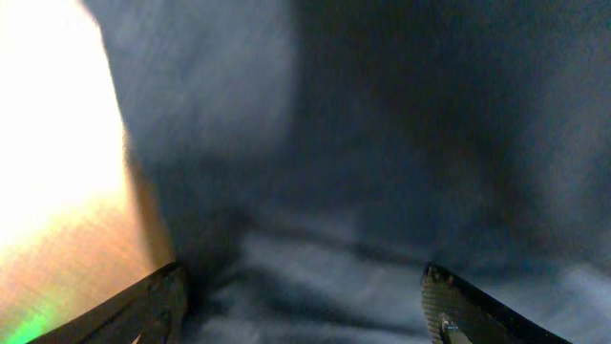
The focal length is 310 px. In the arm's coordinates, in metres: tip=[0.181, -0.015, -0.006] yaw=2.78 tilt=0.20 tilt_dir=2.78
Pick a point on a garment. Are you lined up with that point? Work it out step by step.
Garment: pixel (369, 135)
Going straight down, the gripper lands at: (302, 270)
Offset right in the image ≈ 0.016 m
Offset up in the image ≈ 0.046 m
Image right, in the arm's axes = (cos(yaw), sin(yaw)) = (cos(2.78), sin(2.78)) = (-0.935, 0.354)
Image up, in the arm's axes = (-sin(yaw), cos(yaw)) = (-0.354, -0.935)
Move = offset right × image right + offset up × image up = 0.016 × (-0.935, 0.354) + 0.046 × (-0.354, -0.935) = (-0.031, -0.037) m
Target = tip + move = (0.181, -0.015) + (-0.031, -0.037) = (0.150, -0.052) m
Length of the move = √((-0.031)² + (-0.037)²) = 0.048 m
Lined up (within 0.02 m)? 0.048 ≥ 0.02, so no
